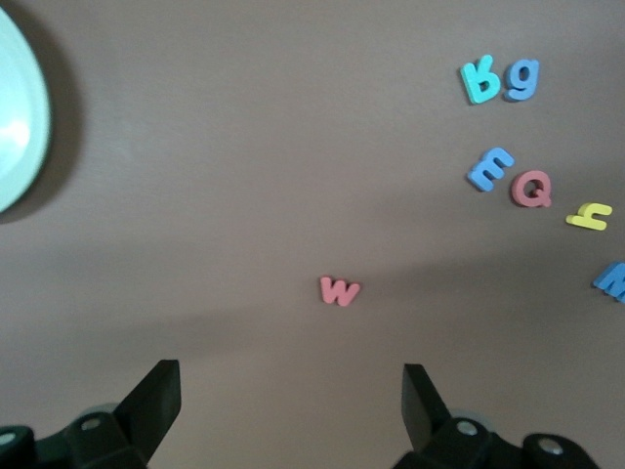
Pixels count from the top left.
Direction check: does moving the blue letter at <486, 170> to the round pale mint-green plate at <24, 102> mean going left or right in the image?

left

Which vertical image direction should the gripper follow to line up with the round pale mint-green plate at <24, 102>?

up

